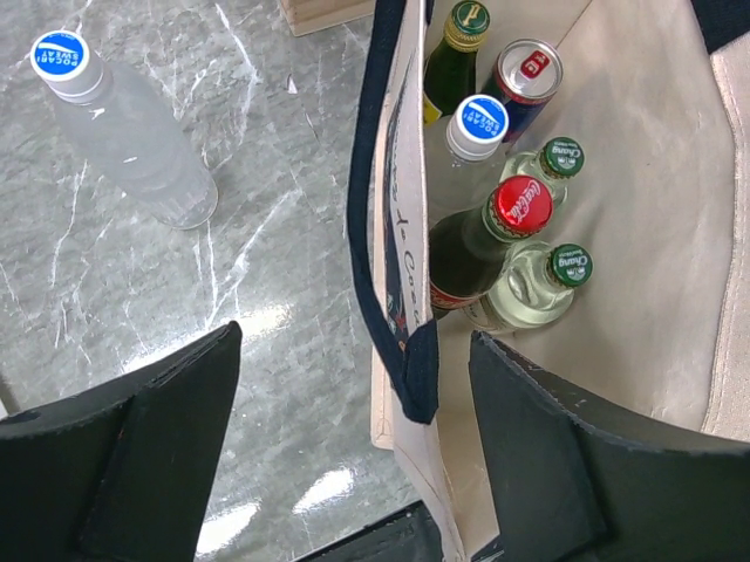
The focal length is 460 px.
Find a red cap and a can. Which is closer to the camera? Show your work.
Red cap: at (522, 196), depth ≈ 20.1 cm
Can: at (524, 81), depth ≈ 34.1 cm
Compare the depths: 20.1 < 34.1
Answer: red cap
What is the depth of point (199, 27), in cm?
47.3
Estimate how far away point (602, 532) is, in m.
0.065
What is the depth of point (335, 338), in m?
0.427
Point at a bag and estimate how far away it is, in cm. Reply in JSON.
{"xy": [652, 338], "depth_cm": 25.6}
